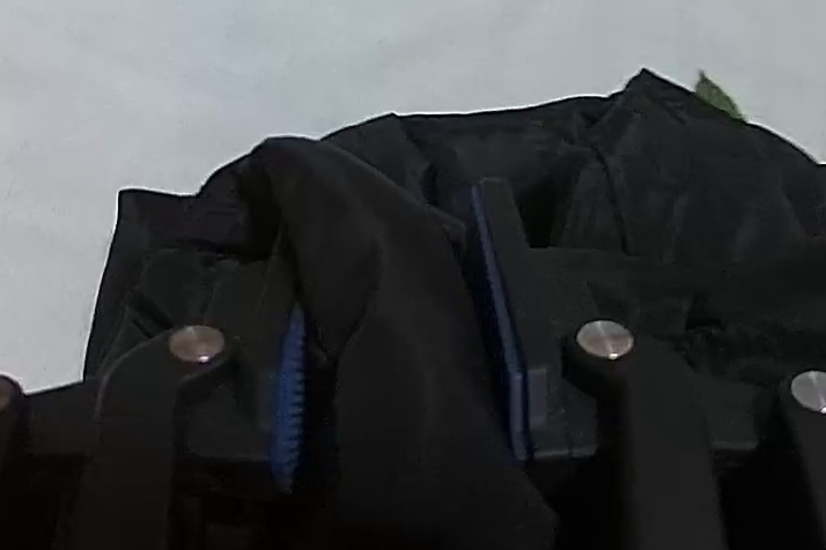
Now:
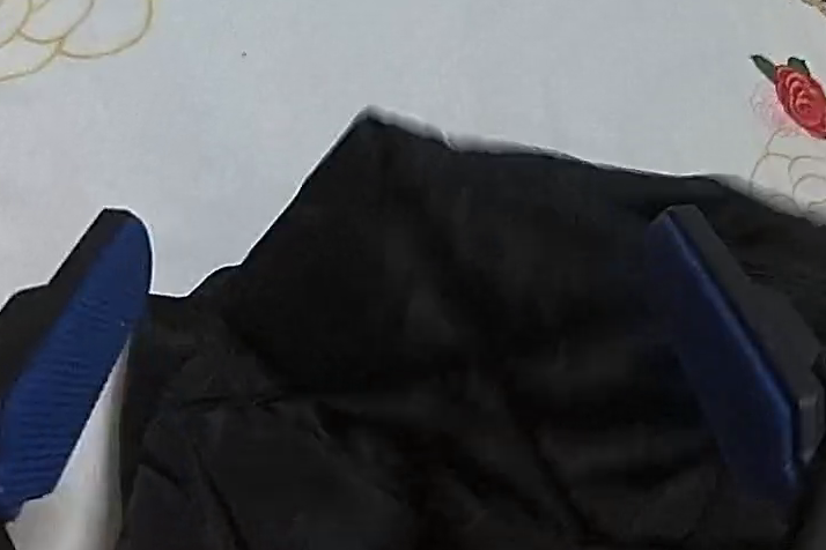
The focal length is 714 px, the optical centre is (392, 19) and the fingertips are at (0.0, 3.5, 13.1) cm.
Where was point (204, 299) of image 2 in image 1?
[204, 200]
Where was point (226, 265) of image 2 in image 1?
[231, 161]
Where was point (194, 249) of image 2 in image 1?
[224, 132]
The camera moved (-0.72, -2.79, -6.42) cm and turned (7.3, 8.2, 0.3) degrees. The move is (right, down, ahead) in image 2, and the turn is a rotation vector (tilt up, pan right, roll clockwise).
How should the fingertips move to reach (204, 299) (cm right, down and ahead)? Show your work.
Match in image 1: (204, 200)
Lens distortion: too large to triangulate
Estimated depth ≈ 25.4 cm
Right of the camera ≈ -7.3 cm
Down from the camera ≈ 10.8 cm
From the fingertips = (right, down, depth) - fingertips = (-7.3, 10.8, 25.4) - (0.0, 3.5, 13.1) = (-7.3, 7.3, 12.3) cm
Between the fingers? no
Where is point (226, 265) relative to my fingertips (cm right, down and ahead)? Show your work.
Match in image 1: (231, 161)
Lens distortion: too large to triangulate
Estimated depth ≈ 27.6 cm
Right of the camera ≈ -6.9 cm
Down from the camera ≈ 10.1 cm
From the fingertips = (right, down, depth) - fingertips = (-6.9, 10.1, 27.6) - (0.0, 3.5, 13.1) = (-6.9, 6.6, 14.5) cm
Between the fingers? no
